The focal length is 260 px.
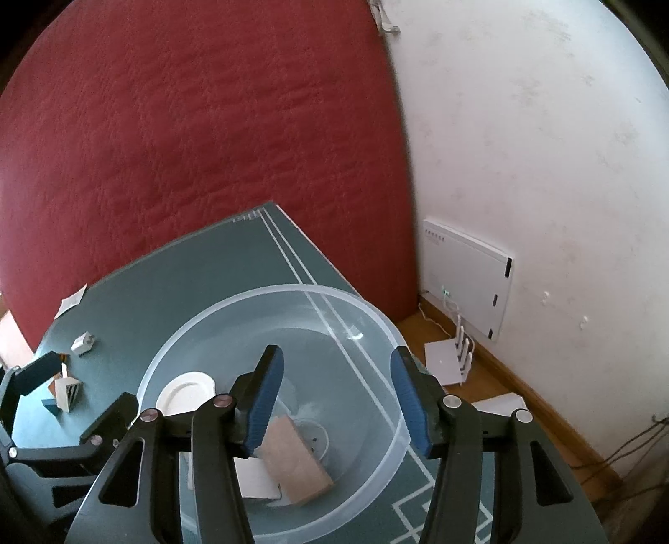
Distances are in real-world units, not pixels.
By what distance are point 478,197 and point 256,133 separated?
23.93 inches

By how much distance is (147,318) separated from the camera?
0.317m

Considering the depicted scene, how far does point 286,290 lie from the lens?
22.5cm

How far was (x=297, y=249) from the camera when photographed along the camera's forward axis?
38.3 cm

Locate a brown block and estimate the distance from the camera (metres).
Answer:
(293, 460), 0.127 metres

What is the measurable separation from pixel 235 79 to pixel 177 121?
18.5cm

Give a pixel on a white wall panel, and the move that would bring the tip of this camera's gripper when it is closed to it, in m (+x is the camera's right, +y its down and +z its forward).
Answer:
[464,276], offset (0.417, -0.051, 0.609)

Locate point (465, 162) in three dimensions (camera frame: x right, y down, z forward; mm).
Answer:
(354, -315, 567)

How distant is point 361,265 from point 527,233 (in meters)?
0.539

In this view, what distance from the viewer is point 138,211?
1.752 feet

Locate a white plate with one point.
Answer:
(188, 391)

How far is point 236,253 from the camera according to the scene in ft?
1.392

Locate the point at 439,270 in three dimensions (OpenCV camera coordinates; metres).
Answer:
(0.378, -0.038, 0.851)

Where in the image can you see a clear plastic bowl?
(167, 356)

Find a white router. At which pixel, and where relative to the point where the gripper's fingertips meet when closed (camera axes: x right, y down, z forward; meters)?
(452, 360), offset (0.437, 0.251, 0.710)

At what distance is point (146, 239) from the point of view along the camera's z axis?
574 millimetres

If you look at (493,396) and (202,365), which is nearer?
(202,365)

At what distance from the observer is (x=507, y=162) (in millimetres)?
445

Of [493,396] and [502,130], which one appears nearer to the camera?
[502,130]

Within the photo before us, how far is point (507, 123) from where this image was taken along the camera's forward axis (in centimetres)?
39.2

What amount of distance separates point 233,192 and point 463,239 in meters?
0.662

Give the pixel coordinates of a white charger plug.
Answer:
(84, 343)
